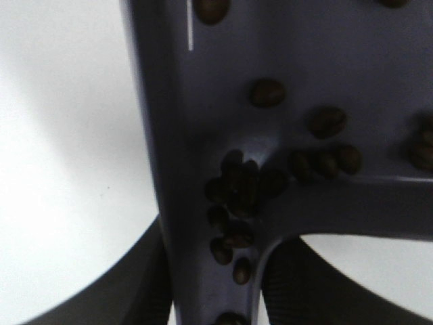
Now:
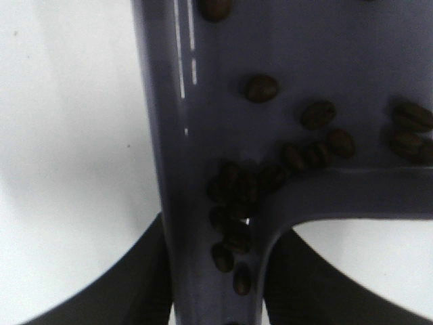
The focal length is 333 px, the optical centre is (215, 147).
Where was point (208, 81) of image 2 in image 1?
moved
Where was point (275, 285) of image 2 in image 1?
on the gripper
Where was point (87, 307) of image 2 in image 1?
on the gripper
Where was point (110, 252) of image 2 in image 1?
[70, 109]
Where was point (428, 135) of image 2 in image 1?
out of view
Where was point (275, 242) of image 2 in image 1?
on the gripper
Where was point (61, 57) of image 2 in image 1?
out of view
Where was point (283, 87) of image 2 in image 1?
moved
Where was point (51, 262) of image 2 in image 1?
[14, 132]
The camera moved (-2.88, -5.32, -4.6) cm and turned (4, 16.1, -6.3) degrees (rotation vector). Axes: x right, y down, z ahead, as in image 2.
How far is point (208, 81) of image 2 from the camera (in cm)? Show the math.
Same point in image 1: it moved, so can't triangulate
Depth ≈ 9.8 cm
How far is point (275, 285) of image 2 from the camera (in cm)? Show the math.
Same point in image 1: it moves with the camera, so can't triangulate
Depth ≈ 9.7 cm
